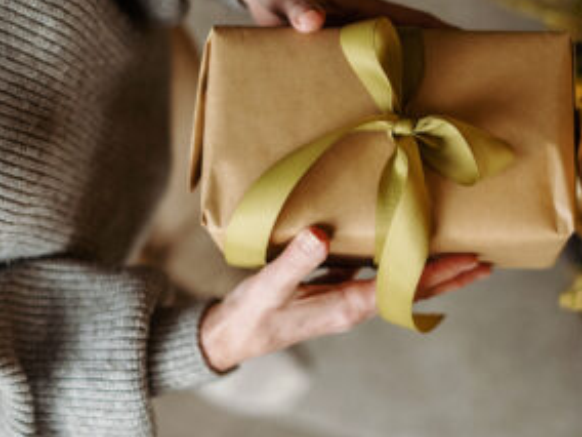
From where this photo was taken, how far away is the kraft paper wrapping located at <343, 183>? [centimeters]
59.2 centimeters
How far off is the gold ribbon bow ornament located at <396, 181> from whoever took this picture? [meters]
0.579 meters
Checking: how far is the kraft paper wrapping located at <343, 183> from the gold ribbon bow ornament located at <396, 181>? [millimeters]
34 millimeters
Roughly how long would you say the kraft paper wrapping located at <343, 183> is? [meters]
0.222 meters
